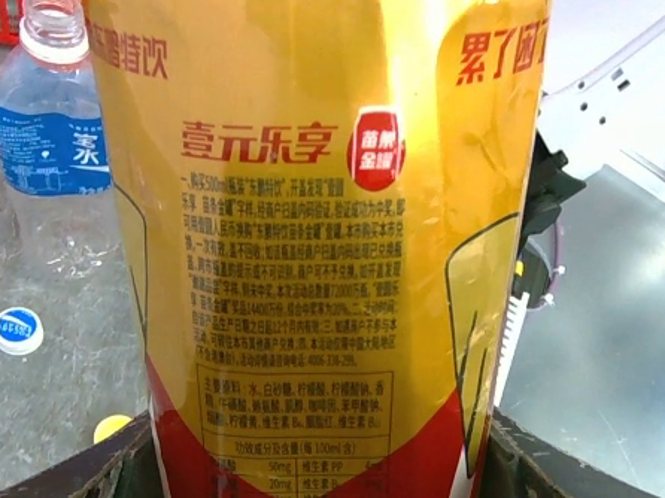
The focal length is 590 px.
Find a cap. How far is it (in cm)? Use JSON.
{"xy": [17, 328], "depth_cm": 39.4}
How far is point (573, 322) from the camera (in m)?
0.607
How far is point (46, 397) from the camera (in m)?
0.397
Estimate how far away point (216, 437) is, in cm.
9.0
